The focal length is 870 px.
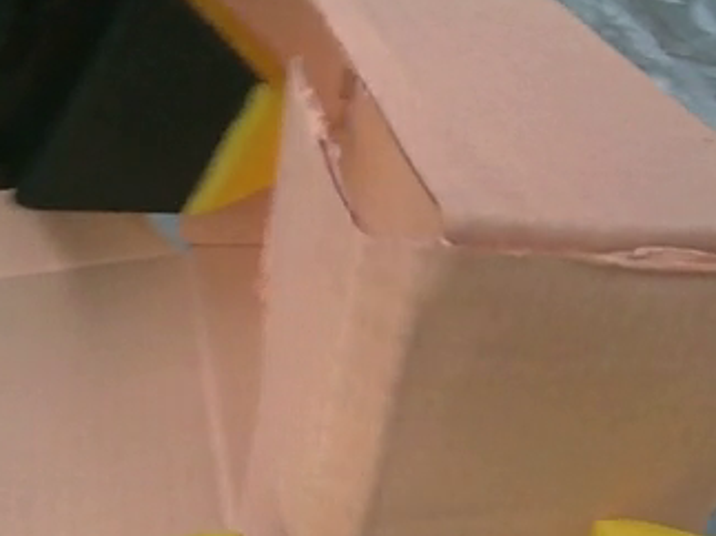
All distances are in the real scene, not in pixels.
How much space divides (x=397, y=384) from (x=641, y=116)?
0.04m

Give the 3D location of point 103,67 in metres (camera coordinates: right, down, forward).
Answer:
(-0.050, -0.040, 0.172)

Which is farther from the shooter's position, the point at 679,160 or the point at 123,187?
the point at 123,187

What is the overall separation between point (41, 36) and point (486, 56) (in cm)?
10.7

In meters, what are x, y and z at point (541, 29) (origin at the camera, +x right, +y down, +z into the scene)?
(0.023, -0.030, 0.108)

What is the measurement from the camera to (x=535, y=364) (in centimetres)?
7.6

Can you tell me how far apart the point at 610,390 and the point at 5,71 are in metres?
0.14

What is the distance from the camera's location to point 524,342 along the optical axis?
0.07 meters

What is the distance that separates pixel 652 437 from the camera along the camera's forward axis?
0.274 feet

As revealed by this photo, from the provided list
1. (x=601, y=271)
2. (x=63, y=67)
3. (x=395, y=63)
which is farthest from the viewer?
(x=63, y=67)

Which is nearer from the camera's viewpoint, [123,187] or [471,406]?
[471,406]

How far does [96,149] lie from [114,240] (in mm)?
80

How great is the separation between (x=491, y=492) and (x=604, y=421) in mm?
13

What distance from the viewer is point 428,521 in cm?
8.5

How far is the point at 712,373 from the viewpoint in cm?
8.0

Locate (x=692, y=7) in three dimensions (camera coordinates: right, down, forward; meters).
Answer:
(0.170, -0.132, 0.426)

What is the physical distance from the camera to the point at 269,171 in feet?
0.65

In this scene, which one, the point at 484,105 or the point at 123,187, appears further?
the point at 123,187

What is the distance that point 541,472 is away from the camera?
84 mm

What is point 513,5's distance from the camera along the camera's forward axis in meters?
0.11

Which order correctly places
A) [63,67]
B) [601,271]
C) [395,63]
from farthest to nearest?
1. [63,67]
2. [395,63]
3. [601,271]

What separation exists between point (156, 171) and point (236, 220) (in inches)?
2.13

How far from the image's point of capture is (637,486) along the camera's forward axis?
0.09m
